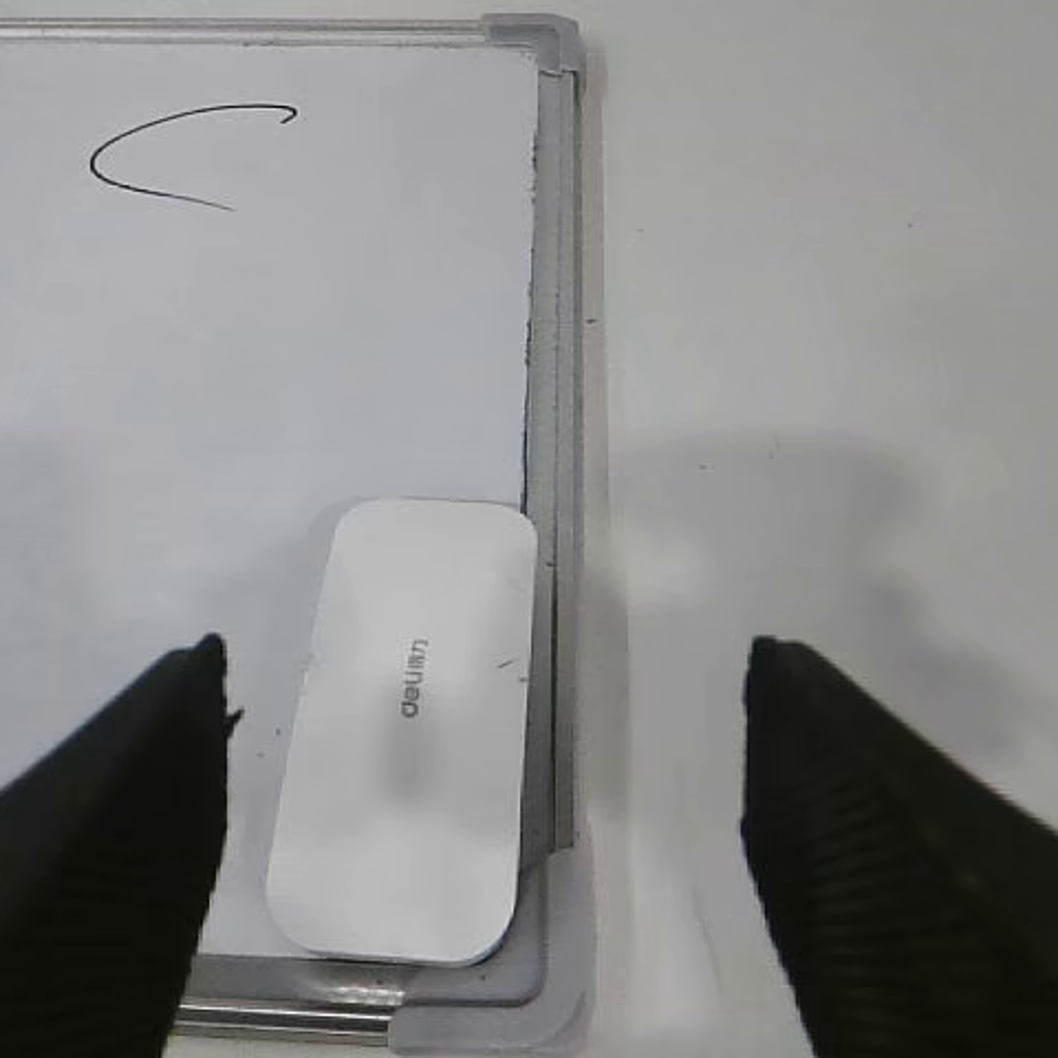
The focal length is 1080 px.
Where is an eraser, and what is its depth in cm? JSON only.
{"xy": [408, 730], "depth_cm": 28.7}
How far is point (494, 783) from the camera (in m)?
0.28
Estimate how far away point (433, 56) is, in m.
0.54
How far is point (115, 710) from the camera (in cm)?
10.1
